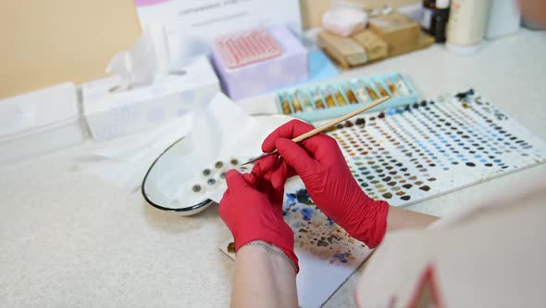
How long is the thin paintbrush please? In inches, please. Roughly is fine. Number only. 7
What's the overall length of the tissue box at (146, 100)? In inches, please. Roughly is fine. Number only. 8
